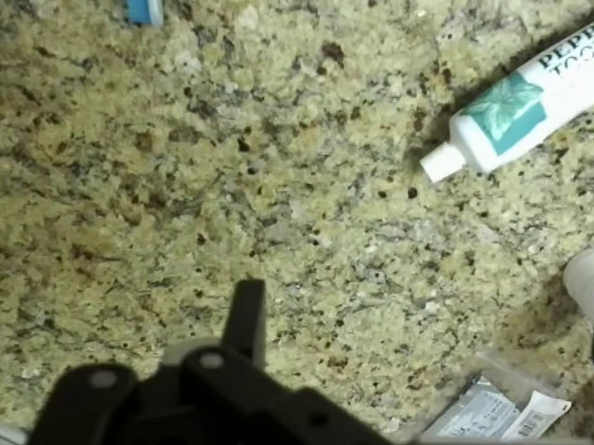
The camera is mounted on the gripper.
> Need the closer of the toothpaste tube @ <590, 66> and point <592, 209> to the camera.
toothpaste tube @ <590, 66>
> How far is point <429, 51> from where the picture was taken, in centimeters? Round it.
31
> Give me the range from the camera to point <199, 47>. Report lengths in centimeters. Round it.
30
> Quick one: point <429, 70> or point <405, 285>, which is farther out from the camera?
point <405, 285>
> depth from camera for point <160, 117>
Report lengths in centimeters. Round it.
32
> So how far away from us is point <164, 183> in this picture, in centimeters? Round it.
33
